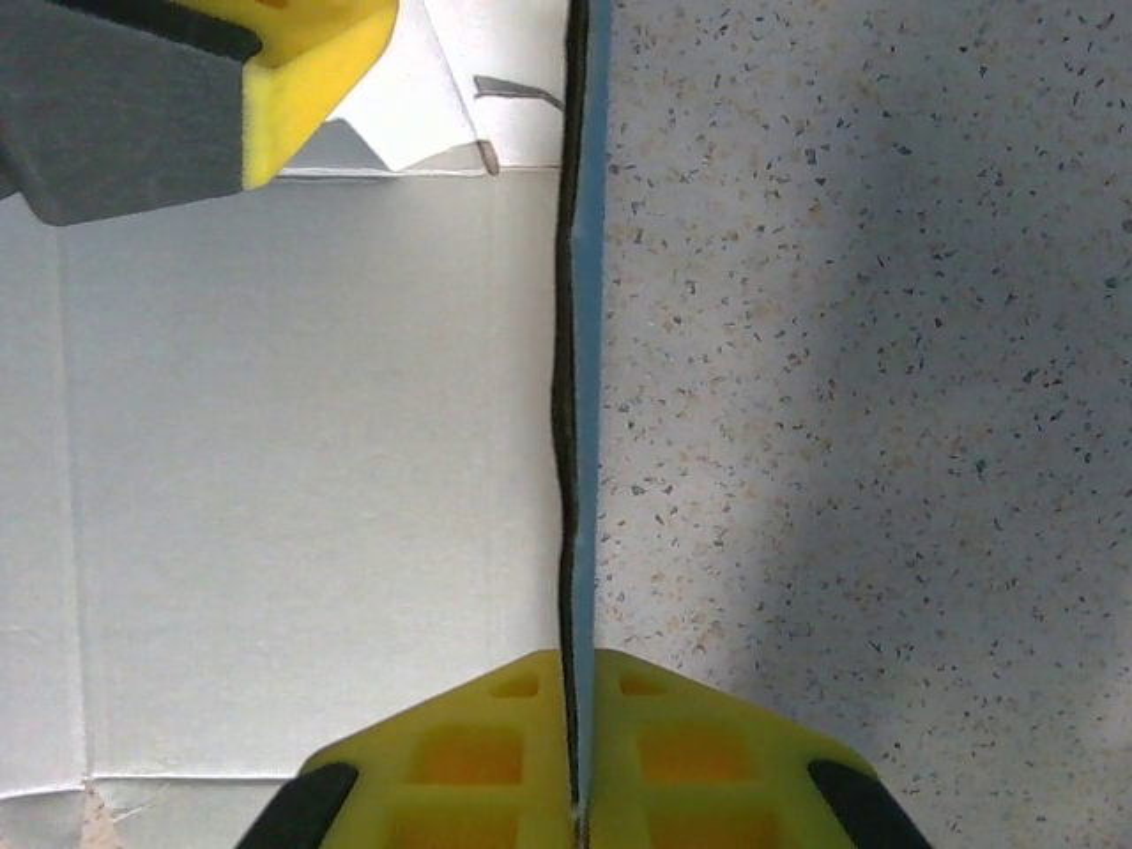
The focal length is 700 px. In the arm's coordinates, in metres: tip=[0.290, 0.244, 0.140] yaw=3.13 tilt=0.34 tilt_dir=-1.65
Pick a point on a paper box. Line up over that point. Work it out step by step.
Paper box: pixel (280, 504)
Going straight down, the gripper lands at: (567, 491)
Gap right in the picture ≈ -0.091 m
Gap up in the picture ≈ -0.004 m
Picture right, in the arm's axes = (cos(yaw), sin(yaw)) = (cos(3.13), sin(3.13)) = (-1.000, 0.012)
Picture up, in the arm's axes = (-sin(yaw), cos(yaw)) = (-0.012, -1.000)
Move = gap right × picture right + gap up × picture up = -0.091 × (-1.000, 0.012) + (-0.004) × (-0.012, -1.000) = (0.091, 0.003) m
Target = tip + move = (0.290, 0.244) + (0.091, 0.003) = (0.381, 0.247) m
Length of the move = √(0.091² + 0.003²) = 0.091 m
Lined up before the move (within 0.02 m)? 0.091 ≥ 0.02, so no
